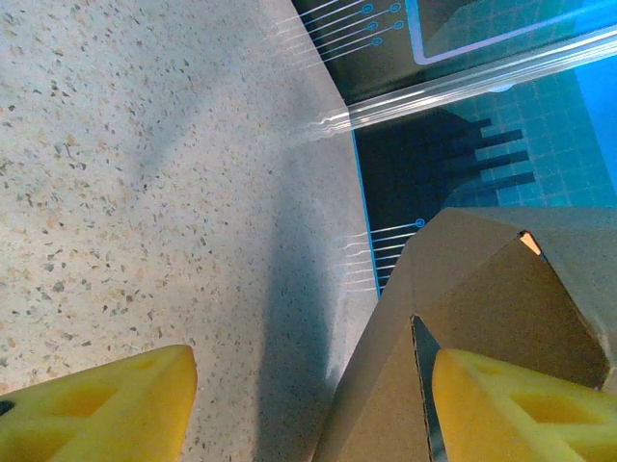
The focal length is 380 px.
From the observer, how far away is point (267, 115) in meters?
0.323

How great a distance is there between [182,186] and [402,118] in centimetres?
66.7

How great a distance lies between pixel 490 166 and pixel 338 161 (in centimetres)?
32.4

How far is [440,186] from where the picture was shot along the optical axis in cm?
72.1

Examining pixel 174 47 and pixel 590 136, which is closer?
pixel 174 47

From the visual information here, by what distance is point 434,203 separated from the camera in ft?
2.360

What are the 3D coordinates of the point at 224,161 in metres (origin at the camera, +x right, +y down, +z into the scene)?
(-0.053, -0.044, 0.237)

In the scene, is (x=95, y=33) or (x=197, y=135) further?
(x=197, y=135)

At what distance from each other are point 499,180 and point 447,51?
25.0 cm

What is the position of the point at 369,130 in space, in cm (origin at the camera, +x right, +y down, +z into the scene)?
(12.9, -21.1, 79.0)

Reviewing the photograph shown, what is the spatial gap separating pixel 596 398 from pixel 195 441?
154 mm

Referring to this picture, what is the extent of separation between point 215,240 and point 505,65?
0.704m

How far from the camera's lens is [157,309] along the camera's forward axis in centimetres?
15.8

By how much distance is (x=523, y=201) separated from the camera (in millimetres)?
668

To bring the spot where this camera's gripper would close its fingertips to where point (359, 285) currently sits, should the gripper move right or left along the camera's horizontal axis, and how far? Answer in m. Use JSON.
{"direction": "right", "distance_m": 0.070}

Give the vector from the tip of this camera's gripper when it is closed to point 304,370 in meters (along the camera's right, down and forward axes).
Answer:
(-0.005, 0.074, 0.198)

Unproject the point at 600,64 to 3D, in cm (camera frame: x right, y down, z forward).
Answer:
(52.2, -29.7, 66.6)

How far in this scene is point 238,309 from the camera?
0.718 feet

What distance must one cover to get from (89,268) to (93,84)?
74mm

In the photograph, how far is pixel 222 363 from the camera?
0.194 metres

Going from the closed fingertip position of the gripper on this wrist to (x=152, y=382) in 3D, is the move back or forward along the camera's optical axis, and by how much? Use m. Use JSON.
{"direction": "back", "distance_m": 0.021}

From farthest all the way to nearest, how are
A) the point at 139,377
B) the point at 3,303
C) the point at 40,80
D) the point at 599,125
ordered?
the point at 599,125 → the point at 40,80 → the point at 3,303 → the point at 139,377

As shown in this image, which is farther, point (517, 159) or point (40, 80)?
point (517, 159)

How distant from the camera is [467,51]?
0.661 meters

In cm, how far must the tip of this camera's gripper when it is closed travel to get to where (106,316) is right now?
8.5

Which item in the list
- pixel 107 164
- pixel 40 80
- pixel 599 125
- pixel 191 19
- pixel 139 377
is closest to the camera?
pixel 139 377

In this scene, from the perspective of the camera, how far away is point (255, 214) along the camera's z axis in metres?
0.264
